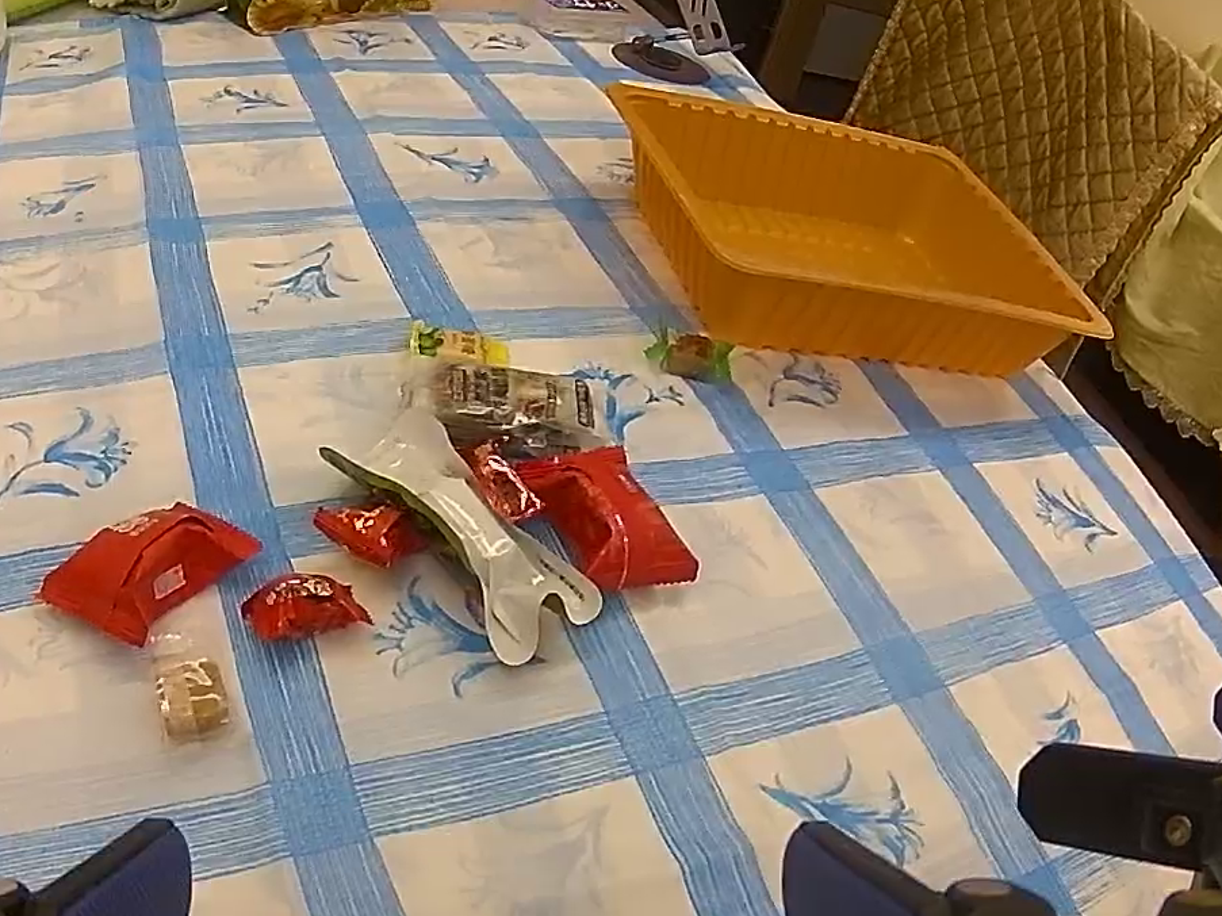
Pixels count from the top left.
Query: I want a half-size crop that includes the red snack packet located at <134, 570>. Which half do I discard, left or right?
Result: right
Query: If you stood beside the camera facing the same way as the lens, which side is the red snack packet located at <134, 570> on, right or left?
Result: left
